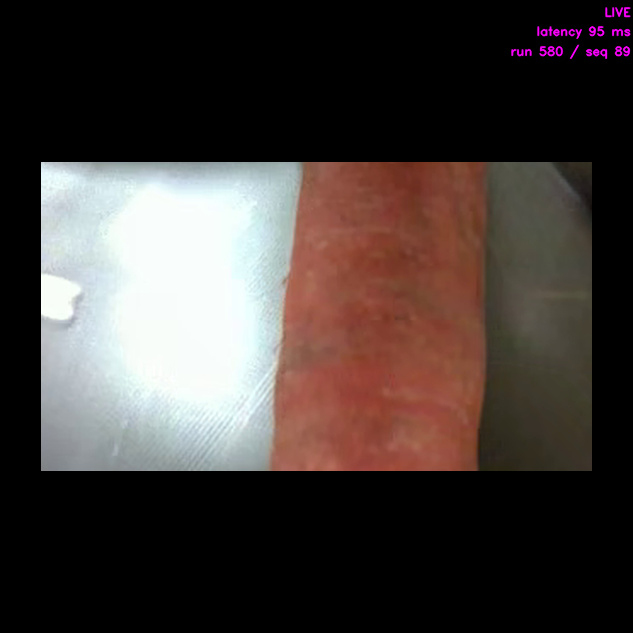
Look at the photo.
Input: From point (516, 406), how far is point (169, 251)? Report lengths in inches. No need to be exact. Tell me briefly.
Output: Somewhere around 2 inches.
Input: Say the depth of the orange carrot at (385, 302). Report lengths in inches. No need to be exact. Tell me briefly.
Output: Estimated at 2 inches.
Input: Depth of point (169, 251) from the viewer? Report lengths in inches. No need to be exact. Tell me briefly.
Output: Somewhere near 3 inches.
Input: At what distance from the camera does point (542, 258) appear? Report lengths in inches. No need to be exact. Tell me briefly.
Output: 3 inches.
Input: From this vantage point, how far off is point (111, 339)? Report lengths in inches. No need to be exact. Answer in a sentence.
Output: That's 3 inches.
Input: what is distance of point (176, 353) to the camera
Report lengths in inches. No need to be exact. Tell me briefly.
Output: 3 inches, roughly.
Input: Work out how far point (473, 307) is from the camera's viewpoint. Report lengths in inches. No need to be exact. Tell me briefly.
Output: 2 inches from the camera.
